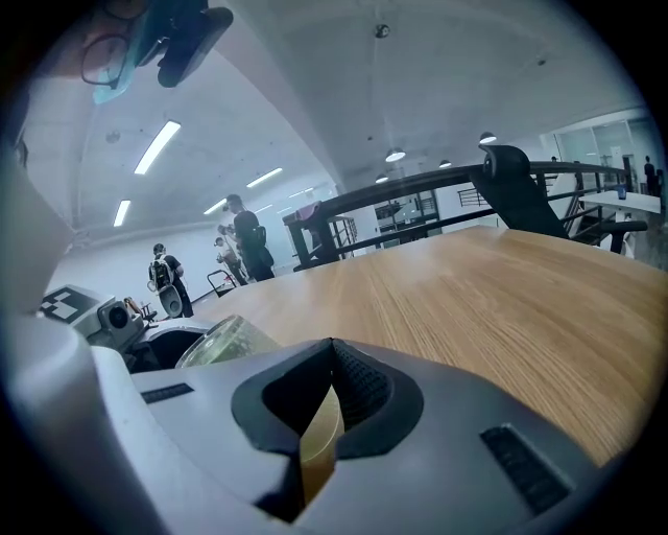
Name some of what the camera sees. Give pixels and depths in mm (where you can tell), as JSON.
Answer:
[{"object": "dark railing", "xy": [411, 186], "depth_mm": 613}, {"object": "cup", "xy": [219, 340]}]

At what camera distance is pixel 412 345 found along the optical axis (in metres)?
0.151

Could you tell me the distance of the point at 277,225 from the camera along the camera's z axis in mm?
4962

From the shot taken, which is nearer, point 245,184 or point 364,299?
point 364,299

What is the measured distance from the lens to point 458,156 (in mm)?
3859

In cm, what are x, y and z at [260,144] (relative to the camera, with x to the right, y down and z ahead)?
(-174.8, -278.2, 292.7)

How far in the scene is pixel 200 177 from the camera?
2.951 metres

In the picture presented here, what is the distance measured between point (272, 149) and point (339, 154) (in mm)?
1764

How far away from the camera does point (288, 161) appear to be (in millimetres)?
3911

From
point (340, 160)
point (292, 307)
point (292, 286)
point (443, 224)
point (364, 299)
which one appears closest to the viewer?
point (364, 299)

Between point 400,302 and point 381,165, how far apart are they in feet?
19.859

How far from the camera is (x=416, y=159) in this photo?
4.539 m

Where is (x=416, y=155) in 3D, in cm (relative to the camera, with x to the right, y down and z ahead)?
(278.6, -374.8, 440.1)

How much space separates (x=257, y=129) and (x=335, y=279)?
150.10 inches

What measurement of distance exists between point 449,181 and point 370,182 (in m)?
5.516

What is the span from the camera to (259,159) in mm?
3417

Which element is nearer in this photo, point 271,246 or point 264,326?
point 264,326

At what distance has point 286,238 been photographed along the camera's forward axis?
5.040 meters
